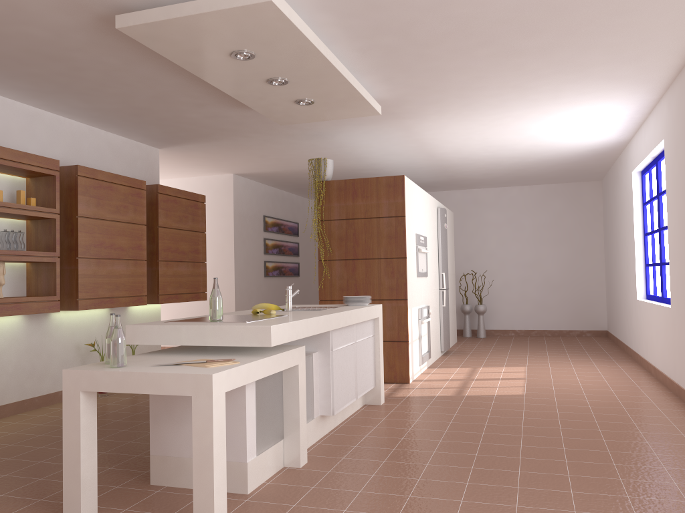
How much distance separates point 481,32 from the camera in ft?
11.9

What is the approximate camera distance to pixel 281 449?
3197mm

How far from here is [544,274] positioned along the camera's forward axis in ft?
32.0

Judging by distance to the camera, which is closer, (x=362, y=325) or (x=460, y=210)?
(x=362, y=325)

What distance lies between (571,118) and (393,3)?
312cm

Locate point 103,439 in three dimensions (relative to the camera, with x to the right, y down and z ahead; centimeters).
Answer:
(-156, 119, 387)

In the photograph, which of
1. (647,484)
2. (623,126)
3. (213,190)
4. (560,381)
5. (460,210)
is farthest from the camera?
(460,210)

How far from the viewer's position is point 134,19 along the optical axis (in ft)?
10.1

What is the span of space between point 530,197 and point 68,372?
860cm

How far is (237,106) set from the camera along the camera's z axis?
5.05m

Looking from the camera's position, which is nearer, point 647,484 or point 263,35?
point 647,484

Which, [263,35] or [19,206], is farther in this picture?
[19,206]

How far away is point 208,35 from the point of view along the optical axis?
3.24 m

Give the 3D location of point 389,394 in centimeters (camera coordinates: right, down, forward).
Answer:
(41, 120, 514)

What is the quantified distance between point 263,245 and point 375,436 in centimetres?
562

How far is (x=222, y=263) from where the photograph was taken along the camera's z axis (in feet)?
27.0

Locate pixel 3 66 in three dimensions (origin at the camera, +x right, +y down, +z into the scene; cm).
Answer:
(-229, -129, 401)

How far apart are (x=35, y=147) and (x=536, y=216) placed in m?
7.55

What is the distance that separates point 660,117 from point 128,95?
14.7ft

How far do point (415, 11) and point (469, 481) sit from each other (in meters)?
2.52

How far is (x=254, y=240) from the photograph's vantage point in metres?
8.77

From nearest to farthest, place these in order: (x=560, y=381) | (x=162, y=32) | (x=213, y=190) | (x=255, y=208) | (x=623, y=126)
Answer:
(x=162, y=32) → (x=560, y=381) → (x=623, y=126) → (x=213, y=190) → (x=255, y=208)

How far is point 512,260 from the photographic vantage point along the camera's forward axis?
992cm
